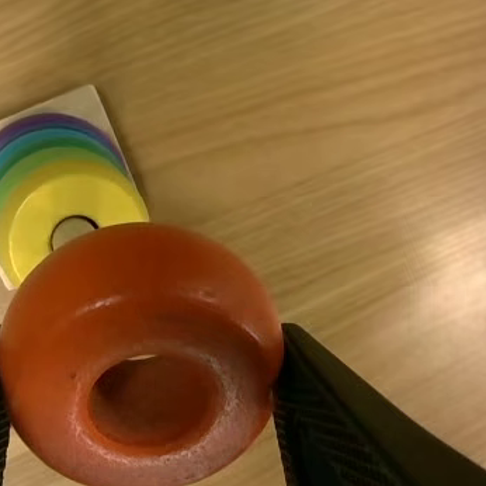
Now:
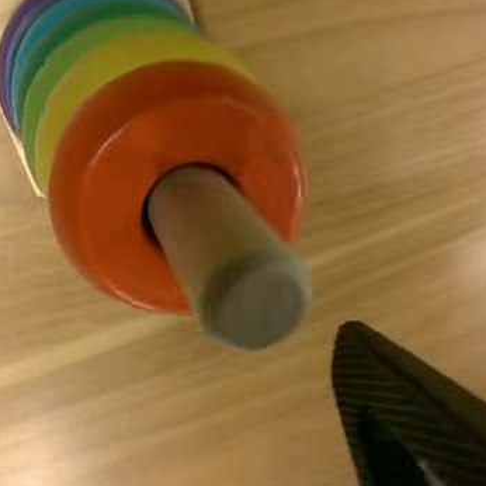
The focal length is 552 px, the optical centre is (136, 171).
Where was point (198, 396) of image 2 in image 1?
hidden
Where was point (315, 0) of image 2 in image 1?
[213, 126]
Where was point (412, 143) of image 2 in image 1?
[310, 231]
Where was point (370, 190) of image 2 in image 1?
[281, 272]
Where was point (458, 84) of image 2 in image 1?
[338, 182]
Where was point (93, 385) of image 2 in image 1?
hidden
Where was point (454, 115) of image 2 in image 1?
[340, 206]
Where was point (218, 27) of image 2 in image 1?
[140, 151]
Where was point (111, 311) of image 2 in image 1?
hidden
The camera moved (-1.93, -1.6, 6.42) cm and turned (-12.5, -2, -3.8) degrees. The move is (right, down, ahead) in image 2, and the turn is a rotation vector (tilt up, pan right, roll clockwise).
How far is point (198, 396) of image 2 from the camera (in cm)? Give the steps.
Match in image 1: hidden, so can't triangulate
Depth by eye ≈ 30.7 cm
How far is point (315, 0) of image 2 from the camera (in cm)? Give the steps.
Match in image 1: (213, 126)
Lens distortion: small
Corrected for the turn = (213, 126) rotated by (12.5, 2, 3.8) degrees = (244, 6)
Parallax in x = 244 - 315 = -71 px
Pixels from centre = 244 - 136 = 108 px
Depth = (focal length * move right - pixels from centre * move ahead) / parallax = (552 * (-1.93) - 108 * 6.42) / (-71) = (-1065.36 - 693.36) / (-71) = -1758.72 / (-71) = 24.8 cm
